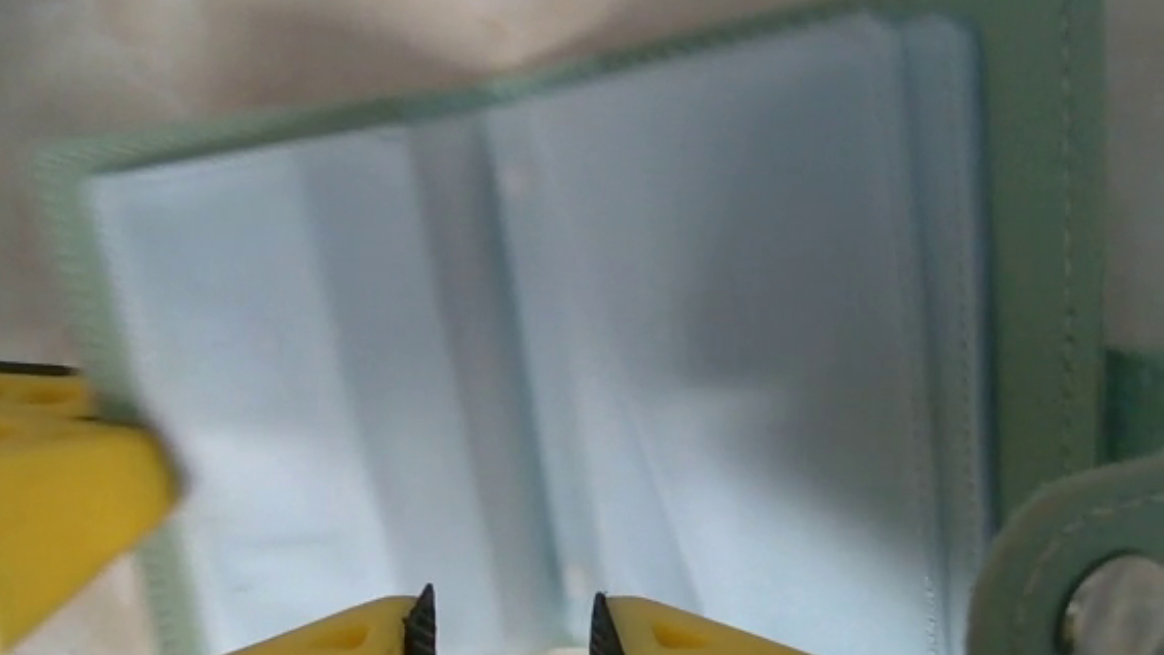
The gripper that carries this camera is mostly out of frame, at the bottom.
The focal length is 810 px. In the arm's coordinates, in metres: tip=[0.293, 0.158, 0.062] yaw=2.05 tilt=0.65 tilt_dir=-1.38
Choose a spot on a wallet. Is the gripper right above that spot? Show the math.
Wallet: at (709, 323)
Spot straight below the gripper: (679, 486)
Gap right in the image ≈ 0.004 m
Gap up in the image ≈ 0.028 m
Image right, in the arm's axes = (cos(yaw), sin(yaw)) = (cos(2.05), sin(2.05)) = (-0.461, 0.887)
Image up, in the arm's axes = (-sin(yaw), cos(yaw)) = (-0.887, -0.461)
Move = gap right * image right + gap up * image up = 0.004 * (-0.461, 0.887) + 0.028 * (-0.887, -0.461) = (-0.027, -0.009) m
Goal = tip + move = (0.293, 0.158) + (-0.027, -0.009) = (0.266, 0.149) m
Distance to move = sqrt((-0.027)^2 + (-0.009)^2) = 0.028 m
Lined up (within 0.02 m)? 0.028 >= 0.02, so no
